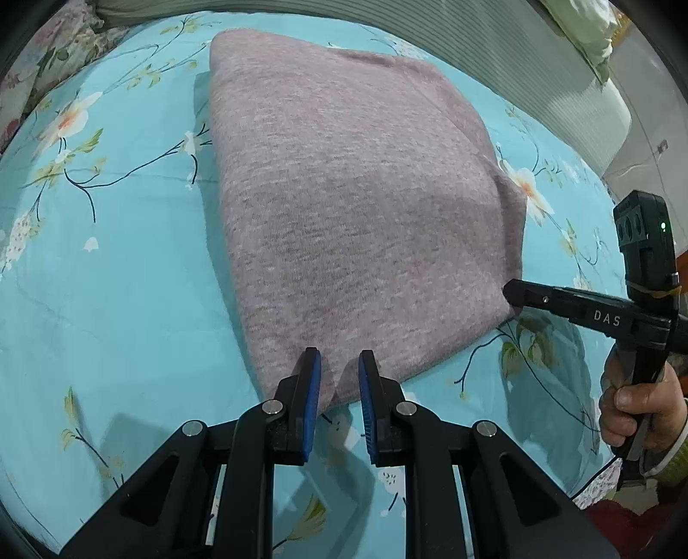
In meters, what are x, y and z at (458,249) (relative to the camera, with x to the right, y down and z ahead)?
(0.074, -0.025, 0.154)

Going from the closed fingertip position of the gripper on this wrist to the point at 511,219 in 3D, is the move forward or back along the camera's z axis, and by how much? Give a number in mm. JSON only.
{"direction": "forward", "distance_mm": 41}

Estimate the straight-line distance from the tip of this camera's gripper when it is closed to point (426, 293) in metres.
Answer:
0.058

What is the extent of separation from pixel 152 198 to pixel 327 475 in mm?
202

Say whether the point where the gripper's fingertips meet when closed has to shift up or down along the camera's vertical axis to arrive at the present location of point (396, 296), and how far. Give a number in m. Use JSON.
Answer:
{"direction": "up", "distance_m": 0.031}

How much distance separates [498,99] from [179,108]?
52.9cm

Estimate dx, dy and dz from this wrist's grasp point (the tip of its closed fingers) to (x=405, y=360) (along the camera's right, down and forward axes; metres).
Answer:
(0.034, 0.003, 0.003)

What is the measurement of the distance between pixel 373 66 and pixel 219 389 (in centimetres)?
30.6

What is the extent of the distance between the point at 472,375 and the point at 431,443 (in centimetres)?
12.8

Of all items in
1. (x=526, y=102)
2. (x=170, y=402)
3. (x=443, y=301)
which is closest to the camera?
(x=170, y=402)

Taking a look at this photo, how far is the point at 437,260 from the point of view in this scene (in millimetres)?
146

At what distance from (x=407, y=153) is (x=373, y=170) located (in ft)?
0.120

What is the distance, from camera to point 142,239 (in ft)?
0.423

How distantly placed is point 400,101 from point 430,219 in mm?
123

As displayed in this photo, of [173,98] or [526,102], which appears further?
[526,102]

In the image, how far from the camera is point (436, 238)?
14.7 cm

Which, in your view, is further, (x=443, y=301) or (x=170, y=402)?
(x=443, y=301)

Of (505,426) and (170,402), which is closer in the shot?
(170,402)

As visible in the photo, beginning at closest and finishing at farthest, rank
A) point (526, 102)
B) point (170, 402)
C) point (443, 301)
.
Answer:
1. point (170, 402)
2. point (443, 301)
3. point (526, 102)

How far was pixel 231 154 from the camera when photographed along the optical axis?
0.389ft

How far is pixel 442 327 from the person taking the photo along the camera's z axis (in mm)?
143

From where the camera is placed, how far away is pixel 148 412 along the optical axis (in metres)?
0.099

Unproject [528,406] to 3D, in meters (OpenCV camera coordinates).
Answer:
(0.165, 0.103, 0.173)

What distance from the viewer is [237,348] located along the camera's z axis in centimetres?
12.8

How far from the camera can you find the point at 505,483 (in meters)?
0.042

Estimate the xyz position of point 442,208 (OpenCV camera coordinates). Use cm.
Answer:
(6.2, -4.9, 14.9)

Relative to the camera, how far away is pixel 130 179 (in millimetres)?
136
